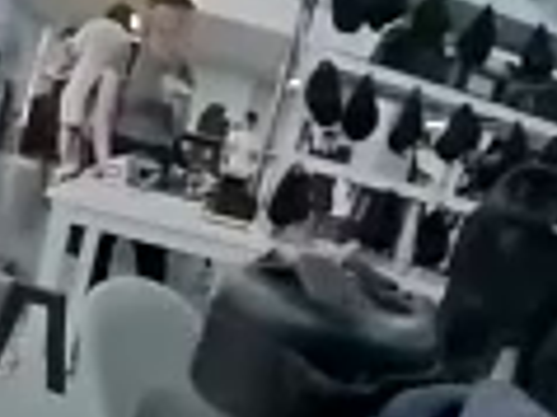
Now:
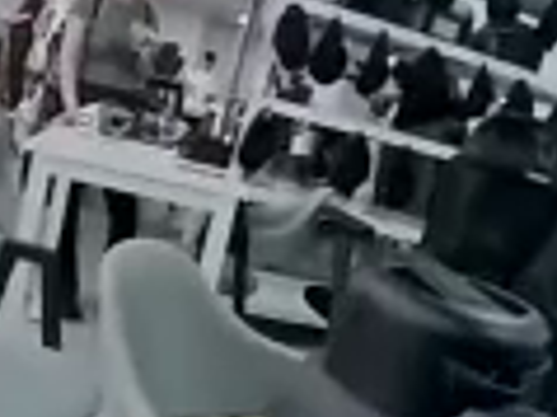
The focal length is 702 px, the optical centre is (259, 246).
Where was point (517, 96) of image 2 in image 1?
[552, 152]
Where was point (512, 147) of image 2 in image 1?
[543, 202]
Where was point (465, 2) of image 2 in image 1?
[498, 58]
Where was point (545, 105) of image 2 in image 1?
out of view
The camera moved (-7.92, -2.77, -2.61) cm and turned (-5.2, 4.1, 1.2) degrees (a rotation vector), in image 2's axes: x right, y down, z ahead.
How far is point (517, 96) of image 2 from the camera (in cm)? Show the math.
Match in image 1: (552, 152)
Lens distortion: too large to triangulate
Estimated depth ≈ 305.0 cm
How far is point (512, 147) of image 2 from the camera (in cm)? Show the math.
Match in image 1: (543, 202)
Lens distortion: too large to triangulate
Estimated depth ≈ 184.8 cm
